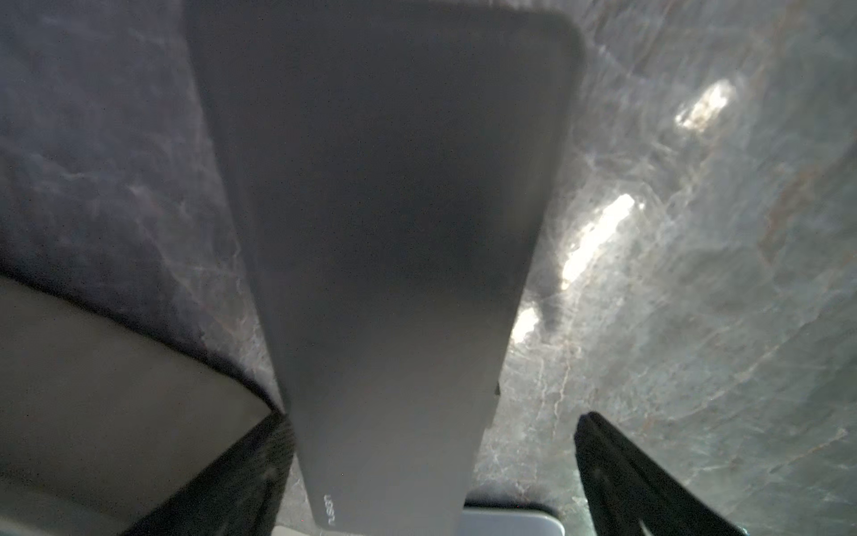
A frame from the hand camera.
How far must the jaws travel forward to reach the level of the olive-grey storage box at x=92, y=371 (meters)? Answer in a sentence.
Depth-wise, along the approach, the olive-grey storage box at x=92, y=371 lies in front of the fingers by 0.010 m.
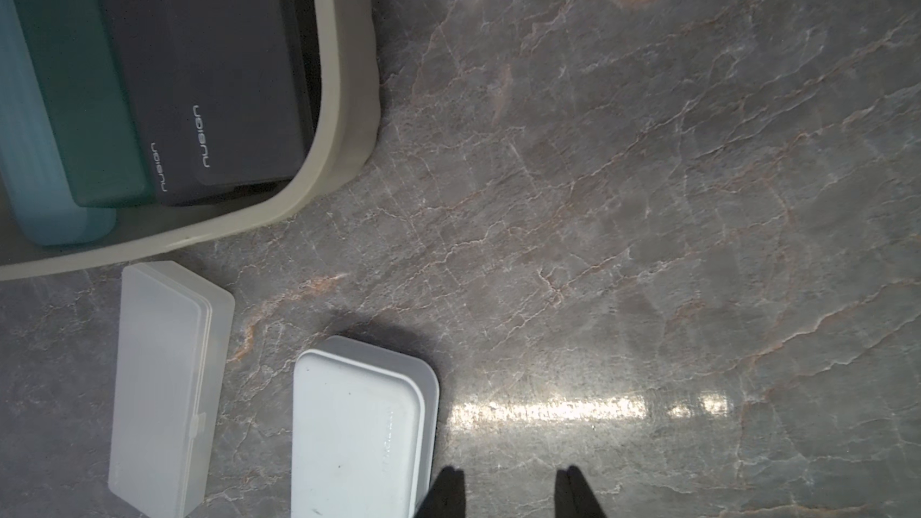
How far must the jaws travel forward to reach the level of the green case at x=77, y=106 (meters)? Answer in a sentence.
Depth-wise, along the approach, the green case at x=77, y=106 lies in front of the fingers by 0.175 m.
